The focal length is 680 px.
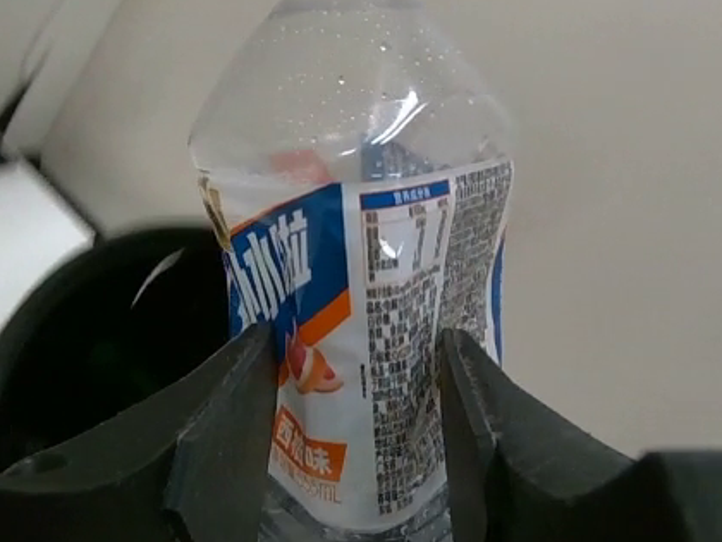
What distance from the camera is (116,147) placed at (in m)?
0.649

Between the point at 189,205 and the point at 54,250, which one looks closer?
the point at 54,250

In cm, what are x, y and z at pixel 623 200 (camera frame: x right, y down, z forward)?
(19.7, -5.3, 50.0)

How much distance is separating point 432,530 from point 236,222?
0.083m

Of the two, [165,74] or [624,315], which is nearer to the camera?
[624,315]

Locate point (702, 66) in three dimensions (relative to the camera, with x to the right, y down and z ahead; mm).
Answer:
(231, -138, 445)

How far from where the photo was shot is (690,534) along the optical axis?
1.37 inches

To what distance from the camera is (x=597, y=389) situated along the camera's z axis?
565 millimetres

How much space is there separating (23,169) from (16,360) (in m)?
0.467

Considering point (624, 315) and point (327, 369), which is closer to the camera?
point (327, 369)

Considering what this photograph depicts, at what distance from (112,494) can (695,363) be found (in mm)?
544

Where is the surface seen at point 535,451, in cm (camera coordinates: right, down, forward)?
(2.1, 2.1, 8.0)

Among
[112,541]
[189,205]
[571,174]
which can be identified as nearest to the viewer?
[112,541]

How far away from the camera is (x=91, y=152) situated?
0.661 m

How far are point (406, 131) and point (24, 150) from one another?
0.647 meters

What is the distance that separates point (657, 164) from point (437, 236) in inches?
16.43

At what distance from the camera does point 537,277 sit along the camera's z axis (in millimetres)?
548

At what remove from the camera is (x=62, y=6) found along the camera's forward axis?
0.540 meters

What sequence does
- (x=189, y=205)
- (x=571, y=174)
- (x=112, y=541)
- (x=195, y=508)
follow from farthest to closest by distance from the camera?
(x=189, y=205)
(x=571, y=174)
(x=195, y=508)
(x=112, y=541)

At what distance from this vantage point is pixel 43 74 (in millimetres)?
598

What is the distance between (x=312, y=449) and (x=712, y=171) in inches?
16.72

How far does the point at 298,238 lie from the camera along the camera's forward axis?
0.121m

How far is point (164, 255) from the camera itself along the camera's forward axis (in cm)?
28.2
